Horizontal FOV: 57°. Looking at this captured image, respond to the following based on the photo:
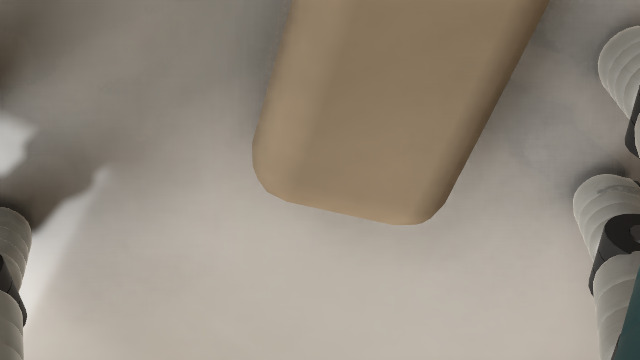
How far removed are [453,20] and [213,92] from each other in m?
0.06

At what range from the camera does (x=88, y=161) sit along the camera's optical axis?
5.46 inches

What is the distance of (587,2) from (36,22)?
0.11 m

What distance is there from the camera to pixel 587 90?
0.13 metres

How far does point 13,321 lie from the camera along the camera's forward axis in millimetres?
116

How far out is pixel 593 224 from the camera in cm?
13.3

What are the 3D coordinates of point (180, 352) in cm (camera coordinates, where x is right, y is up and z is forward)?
(-4.2, -5.2, 17.7)

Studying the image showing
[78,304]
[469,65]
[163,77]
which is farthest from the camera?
[78,304]

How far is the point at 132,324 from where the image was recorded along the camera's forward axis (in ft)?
0.56

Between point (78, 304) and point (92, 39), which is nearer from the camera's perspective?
point (92, 39)

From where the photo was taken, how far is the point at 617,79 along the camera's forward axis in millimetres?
116

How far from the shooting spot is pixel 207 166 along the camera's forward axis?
14.1cm

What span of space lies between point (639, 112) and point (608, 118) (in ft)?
0.11

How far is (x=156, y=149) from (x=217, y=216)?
2.4 cm

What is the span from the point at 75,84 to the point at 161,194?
0.108 feet

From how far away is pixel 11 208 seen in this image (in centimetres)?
14.5

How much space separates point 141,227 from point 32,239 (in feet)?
0.09

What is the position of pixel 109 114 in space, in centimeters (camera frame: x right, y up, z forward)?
(-4.7, 1.5, 13.2)

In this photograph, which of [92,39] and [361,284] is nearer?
[92,39]

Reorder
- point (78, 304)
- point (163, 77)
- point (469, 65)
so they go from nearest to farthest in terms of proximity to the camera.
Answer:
point (469, 65), point (163, 77), point (78, 304)

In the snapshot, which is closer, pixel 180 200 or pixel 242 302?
pixel 180 200

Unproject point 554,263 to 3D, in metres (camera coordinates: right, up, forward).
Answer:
(0.066, -0.023, 0.164)

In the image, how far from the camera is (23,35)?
0.398 ft
